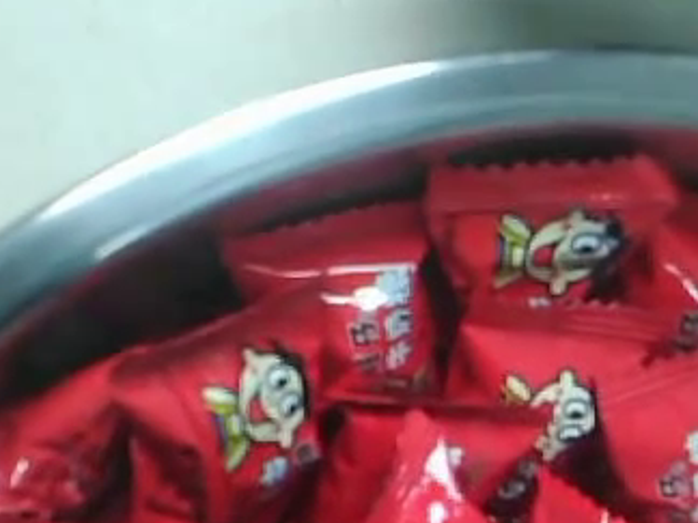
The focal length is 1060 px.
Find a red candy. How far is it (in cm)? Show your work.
Position in the image: (539, 231)
Edges: (435, 237), (654, 227)
Apparent size = sqrt((654 - 435)^2 + (237 - 227)^2) = 219 px
Physical size: about 2.7 cm
Depth = focal length * physical size / apparent size = 1060 * 2.7 / 219 = 13.1 cm
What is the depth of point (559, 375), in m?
0.14
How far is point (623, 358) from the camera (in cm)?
14.0
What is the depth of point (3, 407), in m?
0.12
